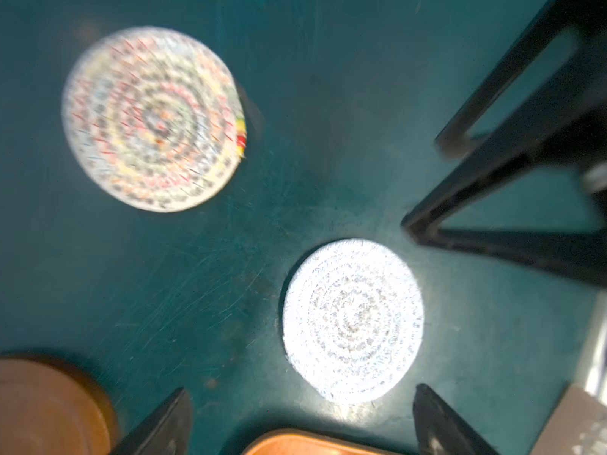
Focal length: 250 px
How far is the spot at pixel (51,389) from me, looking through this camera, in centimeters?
about 13.3 cm
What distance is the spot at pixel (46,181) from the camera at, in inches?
about 5.9 in
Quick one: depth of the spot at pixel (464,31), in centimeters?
about 21.1 cm
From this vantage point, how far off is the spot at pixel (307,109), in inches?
about 7.2 in
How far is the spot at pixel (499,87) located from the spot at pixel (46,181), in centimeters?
about 24.3 cm
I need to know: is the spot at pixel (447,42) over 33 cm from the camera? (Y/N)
N
